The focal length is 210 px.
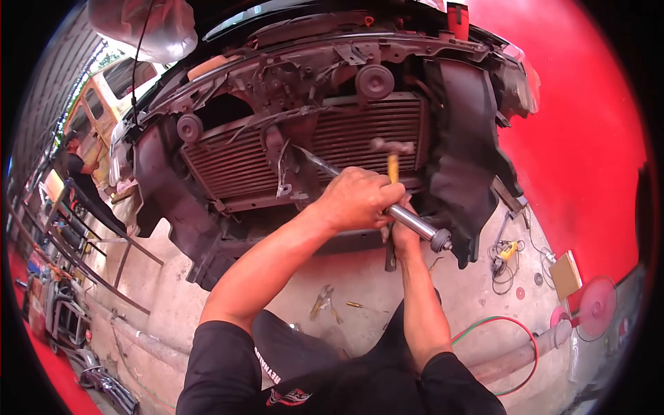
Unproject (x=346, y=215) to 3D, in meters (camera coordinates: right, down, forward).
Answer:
(0.024, -0.001, 0.286)

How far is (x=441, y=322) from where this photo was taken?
35.3cm

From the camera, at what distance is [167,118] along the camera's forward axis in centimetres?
36.6

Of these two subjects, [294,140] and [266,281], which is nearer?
[266,281]

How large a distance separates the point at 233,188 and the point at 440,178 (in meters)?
0.566

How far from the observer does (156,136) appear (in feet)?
1.131

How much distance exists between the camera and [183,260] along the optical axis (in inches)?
54.85

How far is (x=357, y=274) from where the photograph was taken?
1135mm

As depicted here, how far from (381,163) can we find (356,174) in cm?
27.3

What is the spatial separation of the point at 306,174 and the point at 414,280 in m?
0.347

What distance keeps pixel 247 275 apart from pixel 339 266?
95.9cm

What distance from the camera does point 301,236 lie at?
0.986 ft

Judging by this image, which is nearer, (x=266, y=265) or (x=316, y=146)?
(x=266, y=265)

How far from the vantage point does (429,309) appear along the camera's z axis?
369 mm

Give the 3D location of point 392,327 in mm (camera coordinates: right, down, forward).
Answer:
(212, 372, 619)

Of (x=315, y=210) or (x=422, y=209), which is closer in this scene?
(x=315, y=210)

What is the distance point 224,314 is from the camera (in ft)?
0.815

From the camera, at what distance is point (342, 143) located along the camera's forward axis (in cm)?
47.3

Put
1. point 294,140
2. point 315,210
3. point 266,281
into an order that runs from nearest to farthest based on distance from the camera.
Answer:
point 266,281 → point 315,210 → point 294,140

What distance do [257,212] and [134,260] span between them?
181.5 centimetres

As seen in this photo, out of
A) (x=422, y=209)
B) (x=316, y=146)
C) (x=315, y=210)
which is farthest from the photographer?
(x=422, y=209)

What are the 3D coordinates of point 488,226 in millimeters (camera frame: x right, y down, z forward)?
(1084, 69, 1139)

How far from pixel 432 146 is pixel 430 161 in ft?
0.131
